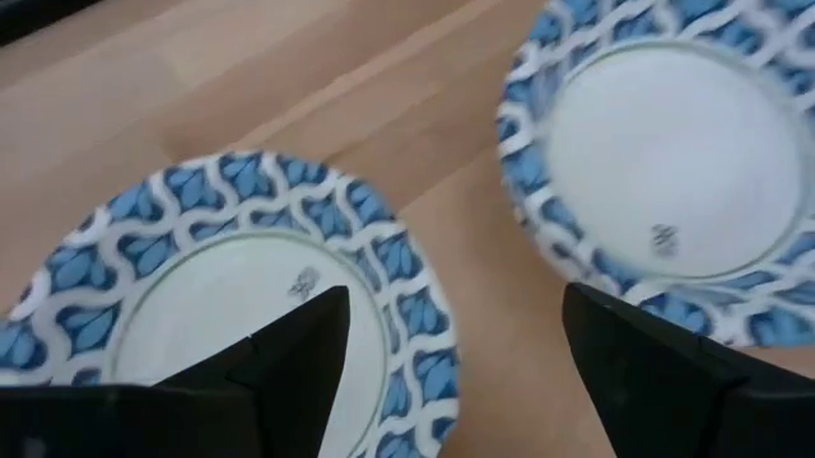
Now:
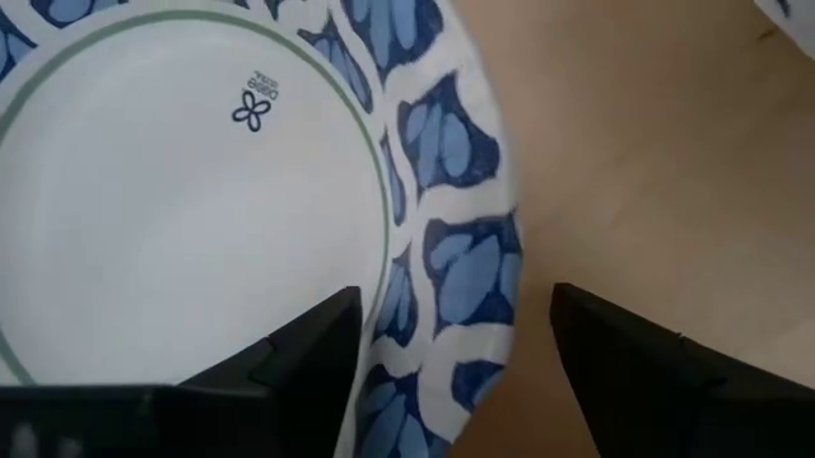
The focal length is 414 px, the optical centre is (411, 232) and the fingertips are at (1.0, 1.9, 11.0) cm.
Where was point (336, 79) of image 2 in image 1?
[359, 274]
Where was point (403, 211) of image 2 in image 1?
[398, 346]
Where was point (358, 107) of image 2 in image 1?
[371, 289]
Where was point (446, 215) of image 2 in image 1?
[425, 348]
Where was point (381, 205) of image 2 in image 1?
[382, 346]
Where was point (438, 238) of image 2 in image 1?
[421, 359]
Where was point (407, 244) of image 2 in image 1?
[401, 364]
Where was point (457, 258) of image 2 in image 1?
[431, 369]
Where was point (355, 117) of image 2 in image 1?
[368, 294]
